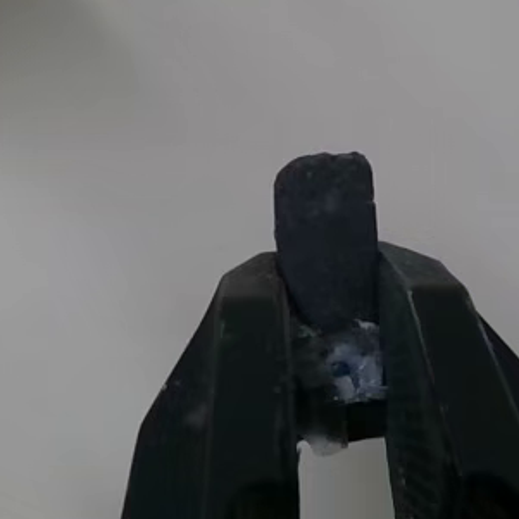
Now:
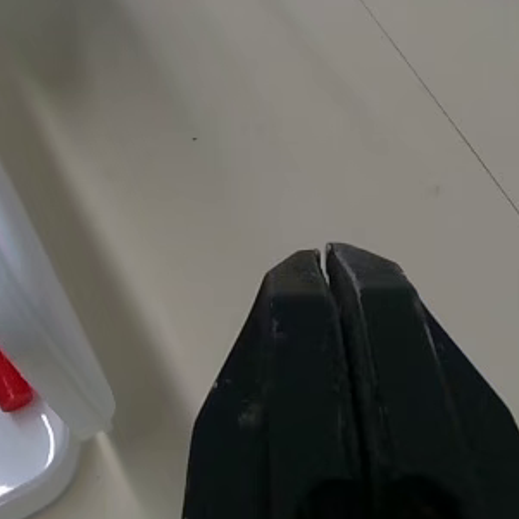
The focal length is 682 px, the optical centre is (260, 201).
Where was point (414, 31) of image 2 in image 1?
out of view
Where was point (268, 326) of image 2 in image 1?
on the gripper
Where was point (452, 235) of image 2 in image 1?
out of view
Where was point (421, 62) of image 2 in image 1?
out of view
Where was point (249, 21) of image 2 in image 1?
out of view
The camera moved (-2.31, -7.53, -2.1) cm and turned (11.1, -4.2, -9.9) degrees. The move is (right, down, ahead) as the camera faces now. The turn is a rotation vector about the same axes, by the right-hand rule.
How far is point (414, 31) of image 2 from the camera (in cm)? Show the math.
In image 1: out of view, so can't triangulate
Estimated depth ≈ 35.2 cm
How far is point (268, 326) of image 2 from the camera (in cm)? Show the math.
In image 1: it moves with the camera, so can't triangulate
Estimated depth ≈ 7.4 cm
